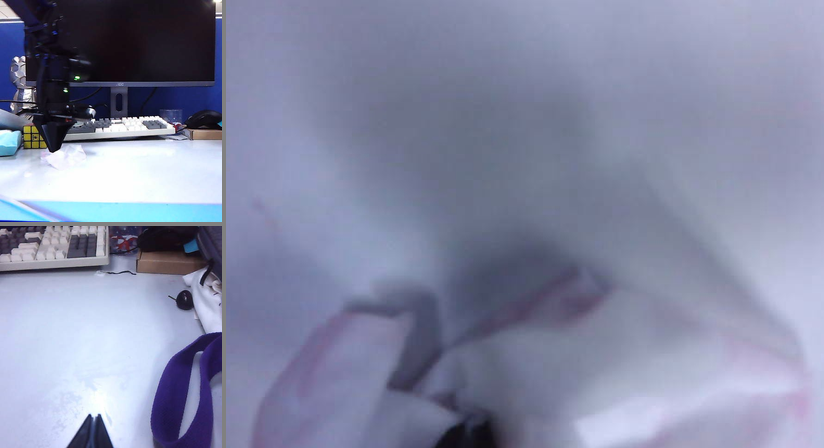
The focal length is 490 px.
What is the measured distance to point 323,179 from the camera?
82 mm

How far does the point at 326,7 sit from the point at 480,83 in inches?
0.94

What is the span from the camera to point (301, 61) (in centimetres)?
7.3

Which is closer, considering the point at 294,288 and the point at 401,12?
the point at 401,12

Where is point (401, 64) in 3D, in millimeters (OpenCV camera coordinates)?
(-18, -24, 73)

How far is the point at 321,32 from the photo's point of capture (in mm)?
71

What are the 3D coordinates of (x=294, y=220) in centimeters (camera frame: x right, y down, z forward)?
(-4.0, -0.1, 8.5)

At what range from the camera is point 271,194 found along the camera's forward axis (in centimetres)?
8.3

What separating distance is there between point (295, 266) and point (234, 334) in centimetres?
2.1

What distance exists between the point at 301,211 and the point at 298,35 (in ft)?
0.10

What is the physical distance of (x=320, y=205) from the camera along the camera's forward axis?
0.276ft

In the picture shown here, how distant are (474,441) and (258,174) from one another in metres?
0.06

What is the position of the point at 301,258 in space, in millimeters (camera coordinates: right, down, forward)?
(-40, 6, 88)

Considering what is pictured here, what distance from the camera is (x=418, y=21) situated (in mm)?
71

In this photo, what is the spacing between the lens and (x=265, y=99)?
7.5cm

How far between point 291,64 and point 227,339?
5.6cm

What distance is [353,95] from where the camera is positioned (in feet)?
0.25

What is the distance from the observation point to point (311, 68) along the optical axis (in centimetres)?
7.3

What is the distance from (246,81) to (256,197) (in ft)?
0.06
